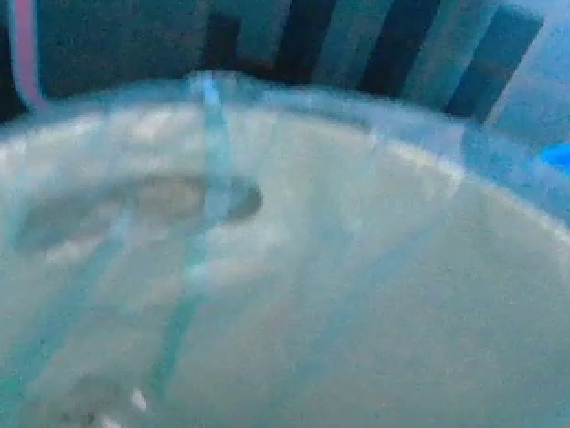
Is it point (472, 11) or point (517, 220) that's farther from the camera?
point (472, 11)
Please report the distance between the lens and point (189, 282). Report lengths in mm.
approximately 273 millimeters
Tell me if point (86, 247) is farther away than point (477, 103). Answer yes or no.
no
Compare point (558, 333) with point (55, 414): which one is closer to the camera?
point (558, 333)
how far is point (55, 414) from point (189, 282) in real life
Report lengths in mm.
approximately 75 millimeters
